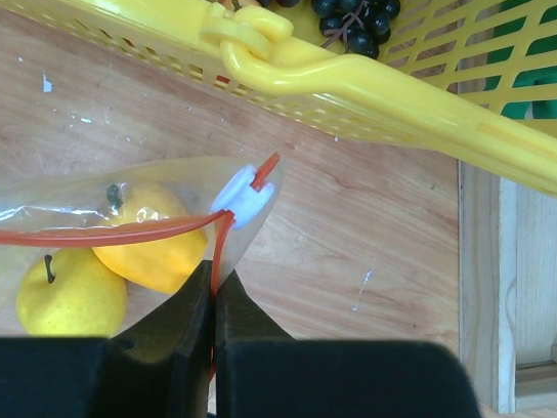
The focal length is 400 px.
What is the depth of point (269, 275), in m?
0.37
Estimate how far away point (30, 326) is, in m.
0.28
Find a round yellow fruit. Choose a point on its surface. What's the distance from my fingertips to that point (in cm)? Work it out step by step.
Where the fingertips would meet: at (216, 273), depth ≈ 14.9 cm
Round yellow fruit: at (69, 294), depth ≈ 28.0 cm
Ahead = object depth - fingertip depth = 28.0 - 14.9 = 13.1 cm
Right of the fingertips ≈ -10.9 cm
Down from the fingertips ≈ 3.2 cm
Distance = √(ahead² + right² + down²) = √(13.1² + (-10.9)² + 3.2²) = 17.3 cm
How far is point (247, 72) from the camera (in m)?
0.11
